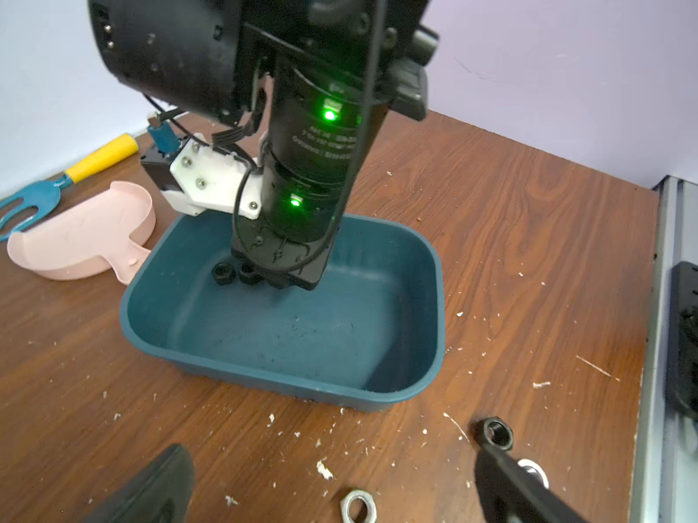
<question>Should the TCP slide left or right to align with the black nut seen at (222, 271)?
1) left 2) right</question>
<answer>1</answer>
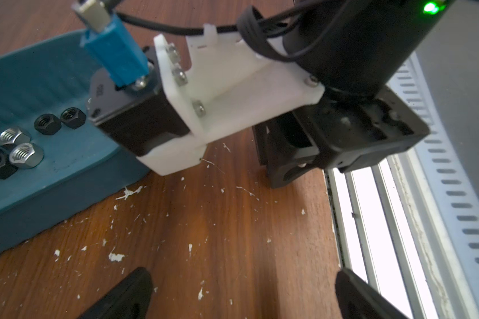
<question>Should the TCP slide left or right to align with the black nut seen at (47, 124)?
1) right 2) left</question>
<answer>2</answer>
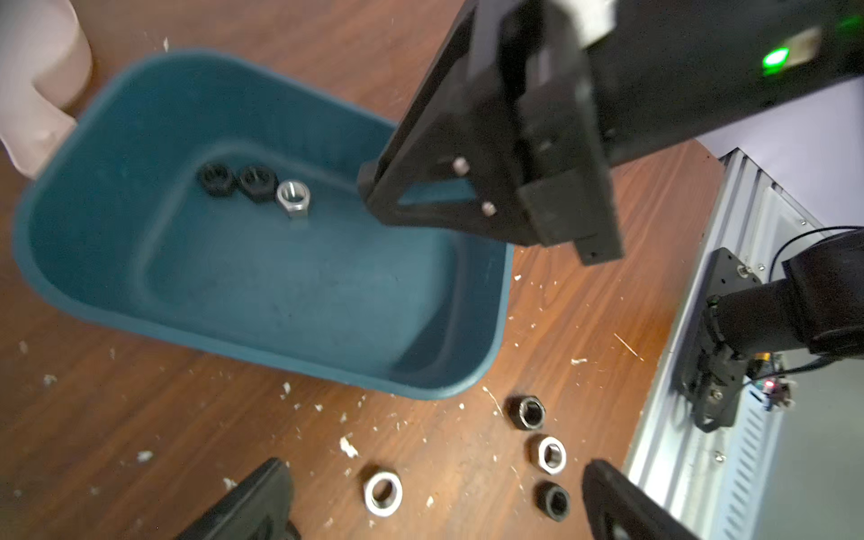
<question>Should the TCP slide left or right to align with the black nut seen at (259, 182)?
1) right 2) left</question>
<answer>2</answer>
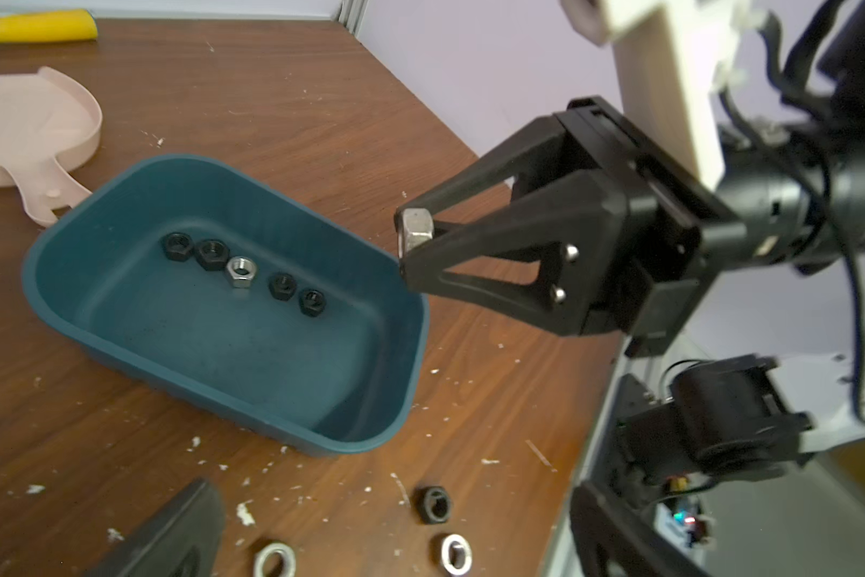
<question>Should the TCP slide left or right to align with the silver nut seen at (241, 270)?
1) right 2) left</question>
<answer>2</answer>
